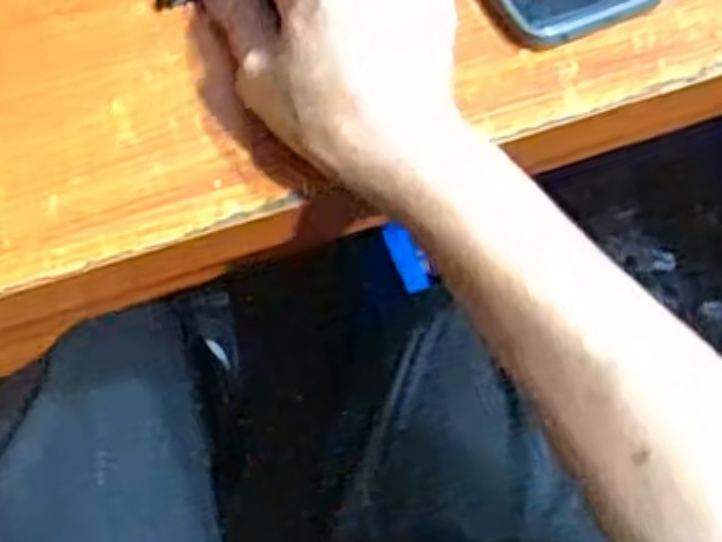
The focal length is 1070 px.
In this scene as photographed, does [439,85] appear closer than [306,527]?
Yes

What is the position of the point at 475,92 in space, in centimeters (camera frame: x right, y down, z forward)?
(4.8, -7.6, 45.5)

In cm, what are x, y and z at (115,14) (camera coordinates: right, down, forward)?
(-10.6, -11.1, 45.7)

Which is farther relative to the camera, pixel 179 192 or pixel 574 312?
pixel 179 192

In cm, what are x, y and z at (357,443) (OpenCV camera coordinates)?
(-0.2, 8.7, 53.7)

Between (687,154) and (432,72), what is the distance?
0.532 m

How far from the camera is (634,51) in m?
0.476

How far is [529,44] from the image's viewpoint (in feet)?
1.537

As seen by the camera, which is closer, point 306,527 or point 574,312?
point 574,312

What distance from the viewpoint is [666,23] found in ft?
1.590

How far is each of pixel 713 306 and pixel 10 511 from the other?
25.42 inches

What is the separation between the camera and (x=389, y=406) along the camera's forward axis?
534mm

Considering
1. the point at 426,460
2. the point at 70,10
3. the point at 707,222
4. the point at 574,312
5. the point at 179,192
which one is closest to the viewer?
the point at 574,312

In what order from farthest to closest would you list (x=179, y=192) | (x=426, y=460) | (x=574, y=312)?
(x=426, y=460), (x=179, y=192), (x=574, y=312)

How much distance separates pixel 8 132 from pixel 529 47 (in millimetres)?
224

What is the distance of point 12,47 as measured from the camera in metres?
0.445

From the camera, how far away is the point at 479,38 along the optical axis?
0.469m

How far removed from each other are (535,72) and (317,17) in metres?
0.116

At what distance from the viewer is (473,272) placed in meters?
0.374

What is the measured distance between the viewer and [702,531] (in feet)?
1.116

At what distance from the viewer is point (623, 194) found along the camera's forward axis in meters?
0.946

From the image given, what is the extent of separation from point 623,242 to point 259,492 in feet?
1.726

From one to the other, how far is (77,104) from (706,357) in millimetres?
262
